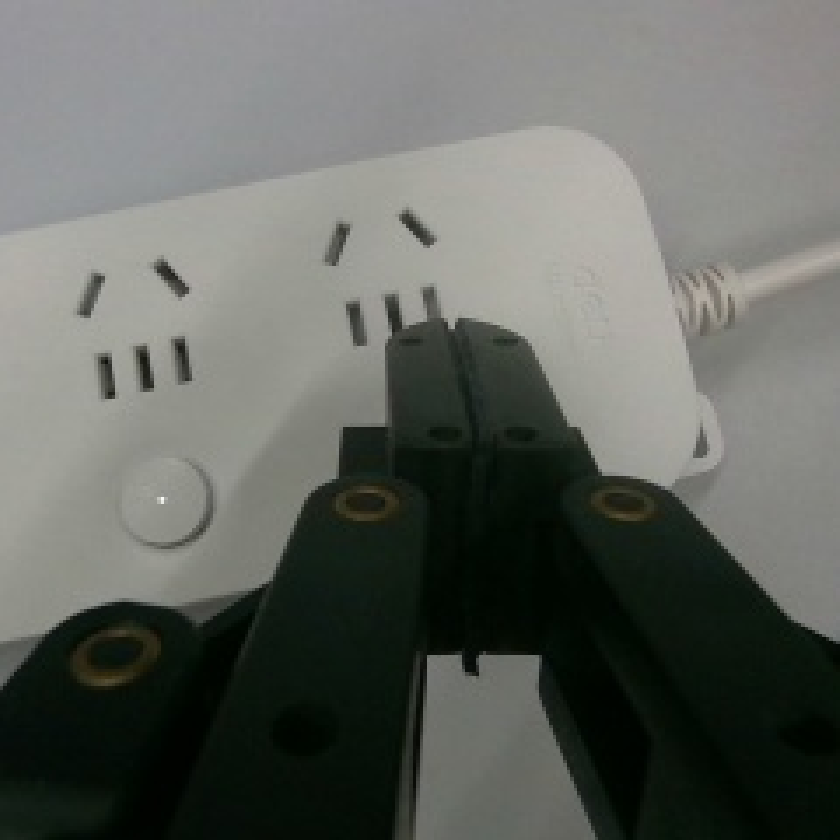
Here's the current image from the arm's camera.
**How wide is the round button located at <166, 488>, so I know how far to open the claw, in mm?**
14 mm

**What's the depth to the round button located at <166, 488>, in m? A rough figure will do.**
0.12 m

